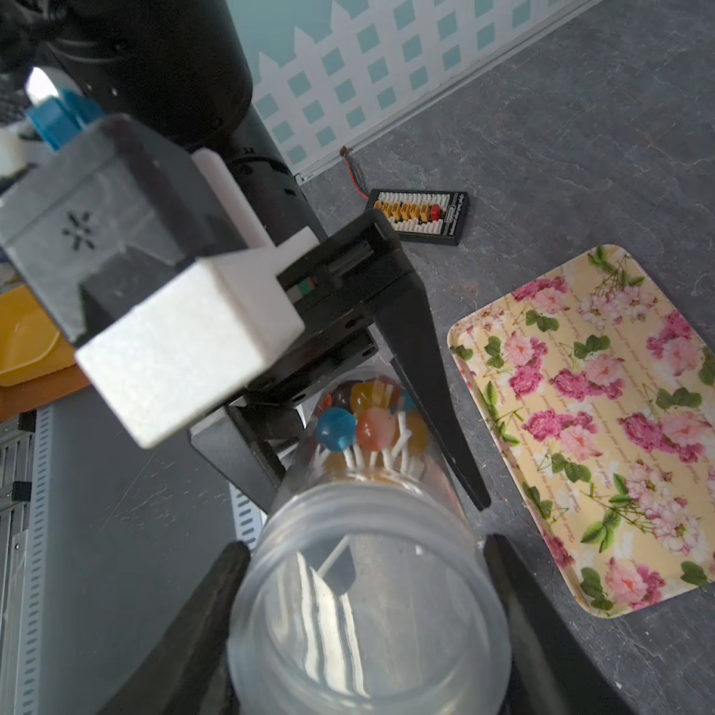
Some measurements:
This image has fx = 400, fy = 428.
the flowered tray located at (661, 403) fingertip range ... 42 cm.
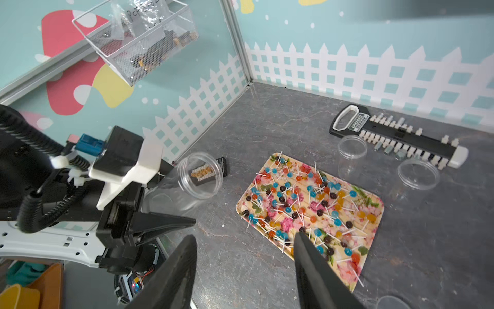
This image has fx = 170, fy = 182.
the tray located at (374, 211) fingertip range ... 42 cm.
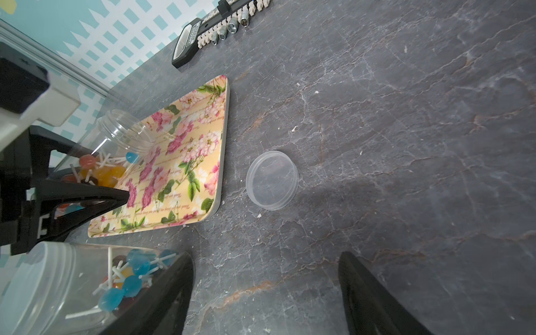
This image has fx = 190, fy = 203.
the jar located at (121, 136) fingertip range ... 21 cm.
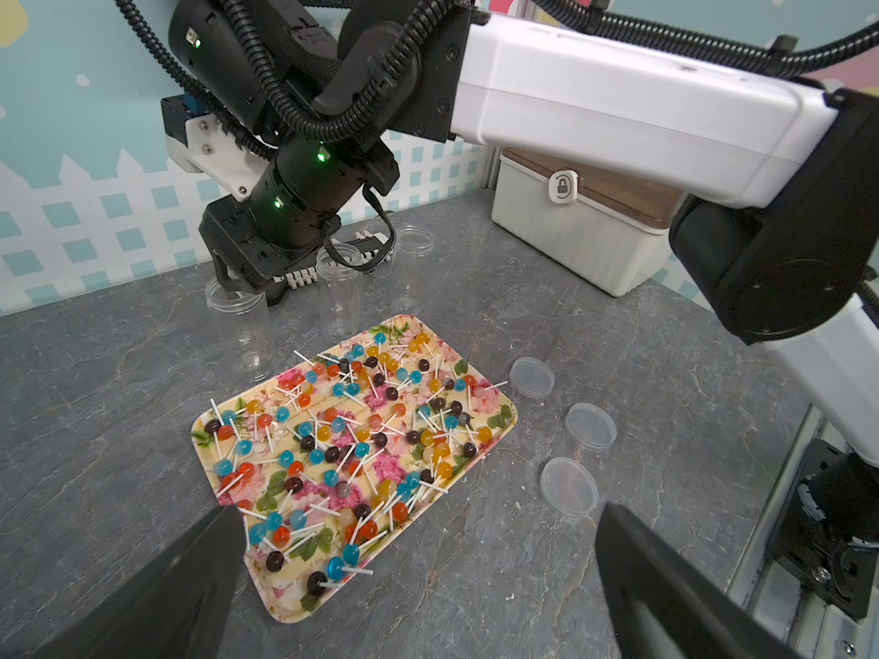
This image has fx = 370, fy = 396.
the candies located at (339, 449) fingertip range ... 29 cm.
